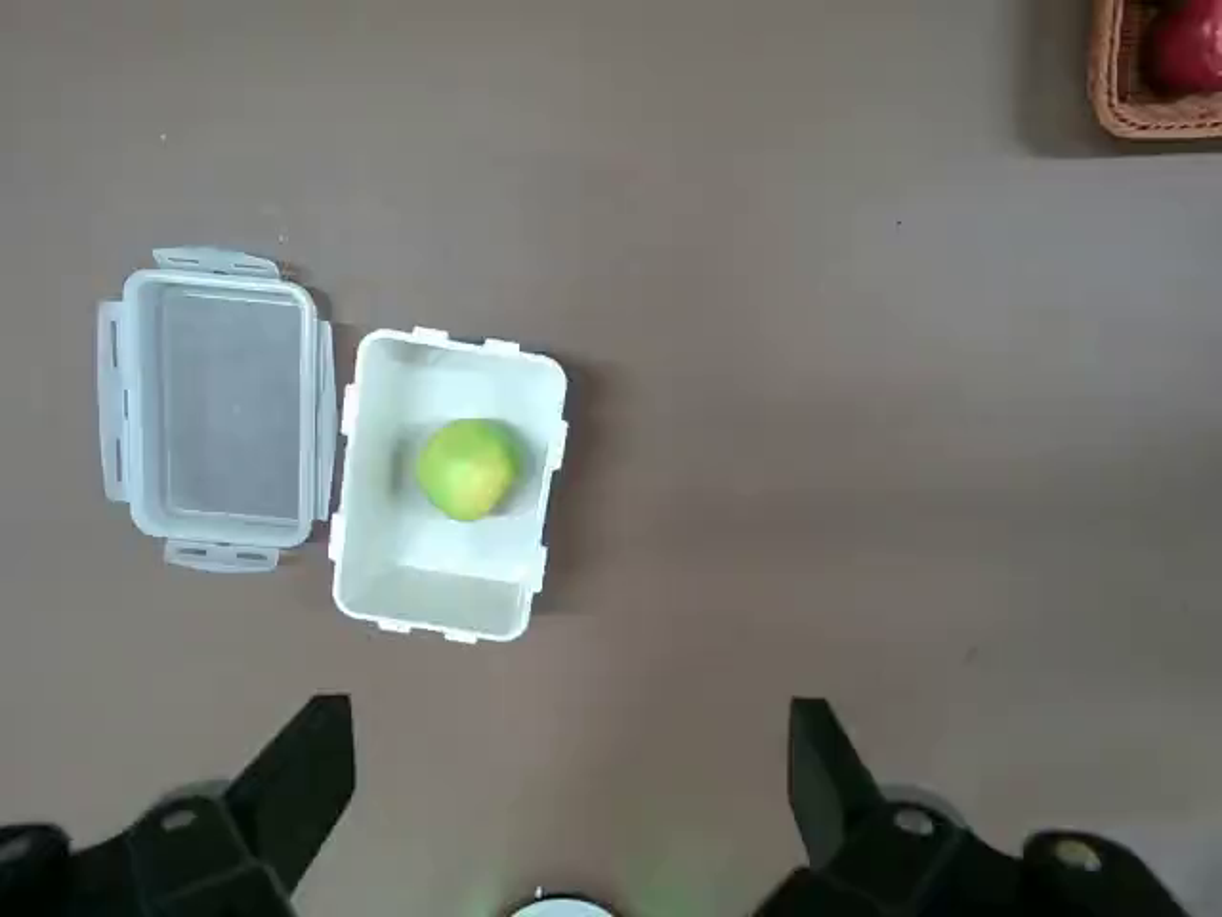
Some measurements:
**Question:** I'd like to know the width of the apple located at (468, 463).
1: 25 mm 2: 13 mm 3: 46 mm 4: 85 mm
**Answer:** 4

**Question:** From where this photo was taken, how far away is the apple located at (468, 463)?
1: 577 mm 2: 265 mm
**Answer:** 1

